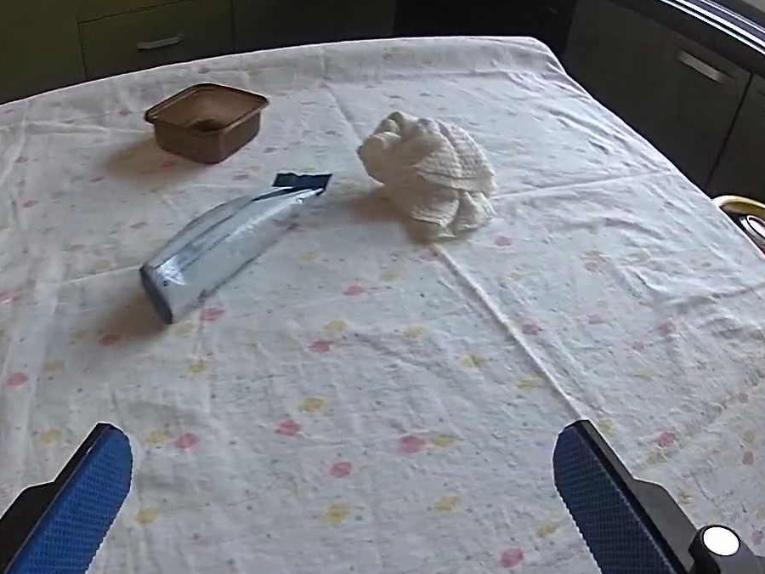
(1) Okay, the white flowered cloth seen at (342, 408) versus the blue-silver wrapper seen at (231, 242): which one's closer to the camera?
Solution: white flowered cloth
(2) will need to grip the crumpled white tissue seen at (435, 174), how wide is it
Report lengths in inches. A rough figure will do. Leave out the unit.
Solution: 3
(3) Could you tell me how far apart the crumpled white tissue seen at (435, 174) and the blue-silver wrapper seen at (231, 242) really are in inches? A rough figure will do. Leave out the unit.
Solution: 5
